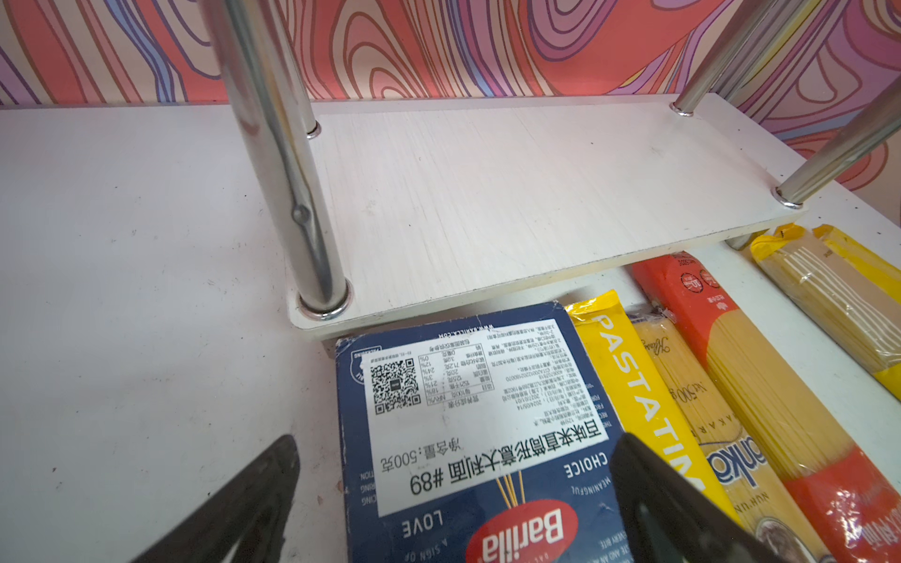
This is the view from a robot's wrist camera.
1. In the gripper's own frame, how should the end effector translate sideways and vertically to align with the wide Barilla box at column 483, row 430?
1.5cm right and 4.2cm down
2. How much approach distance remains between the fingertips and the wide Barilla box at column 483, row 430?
4.1cm
